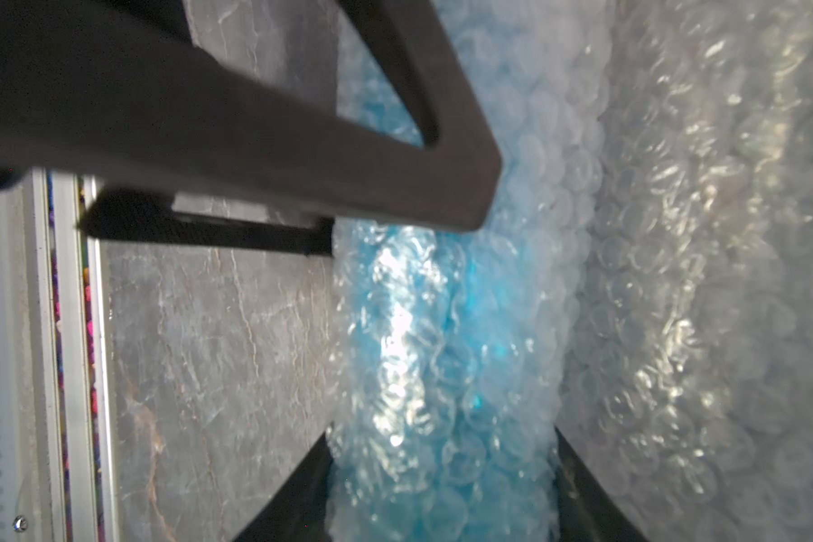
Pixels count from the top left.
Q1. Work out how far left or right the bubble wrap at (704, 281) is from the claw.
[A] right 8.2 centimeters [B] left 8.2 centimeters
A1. A

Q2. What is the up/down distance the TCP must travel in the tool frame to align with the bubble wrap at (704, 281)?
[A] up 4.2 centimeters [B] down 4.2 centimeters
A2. A

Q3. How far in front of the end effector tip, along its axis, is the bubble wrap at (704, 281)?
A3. 1.9 centimeters

